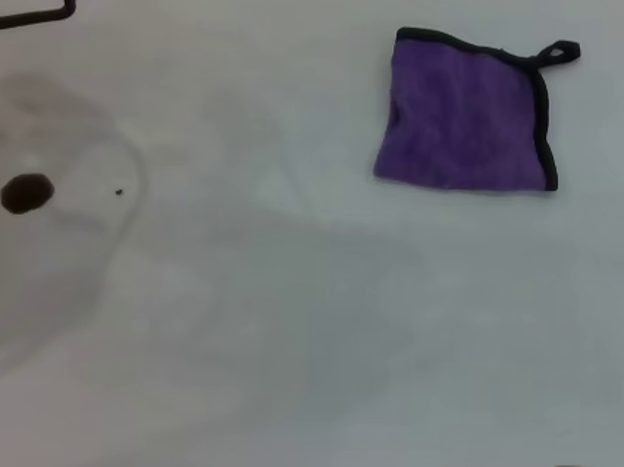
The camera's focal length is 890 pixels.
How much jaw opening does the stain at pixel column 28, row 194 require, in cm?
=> 3.2 centimetres or so.
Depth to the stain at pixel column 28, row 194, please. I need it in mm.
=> The stain at pixel column 28, row 194 sits about 555 millimetres away.
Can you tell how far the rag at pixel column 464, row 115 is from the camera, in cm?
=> Estimated at 58.1 centimetres.
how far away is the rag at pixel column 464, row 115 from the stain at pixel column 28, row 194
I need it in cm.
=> Best guess: 27.6 centimetres.
